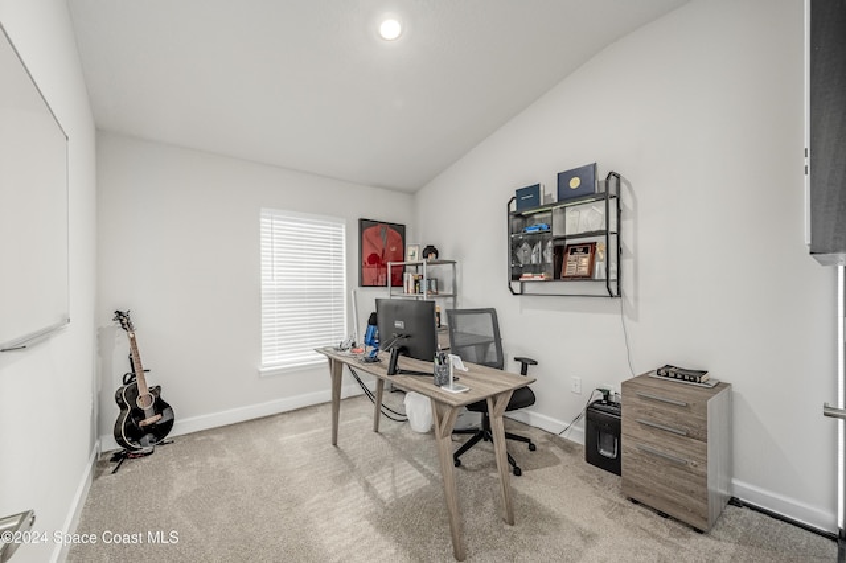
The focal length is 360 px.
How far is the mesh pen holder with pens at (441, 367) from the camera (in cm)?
195.1
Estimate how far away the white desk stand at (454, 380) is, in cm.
190.4
